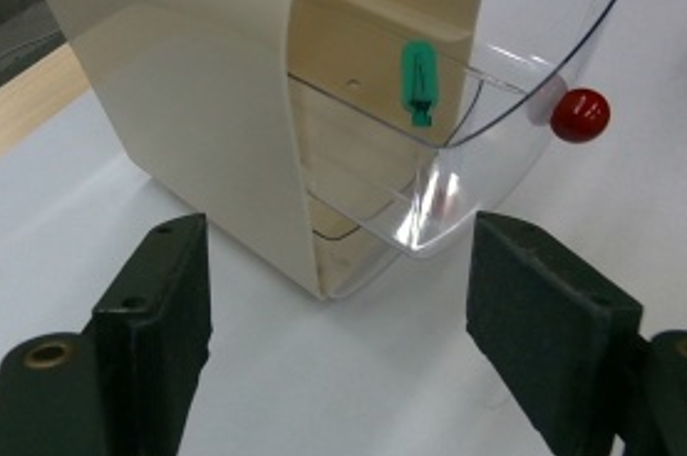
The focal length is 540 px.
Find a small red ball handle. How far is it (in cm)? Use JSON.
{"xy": [581, 115], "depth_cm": 16.6}
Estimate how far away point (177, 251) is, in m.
0.088
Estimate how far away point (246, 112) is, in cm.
18.4
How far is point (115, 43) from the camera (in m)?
0.224
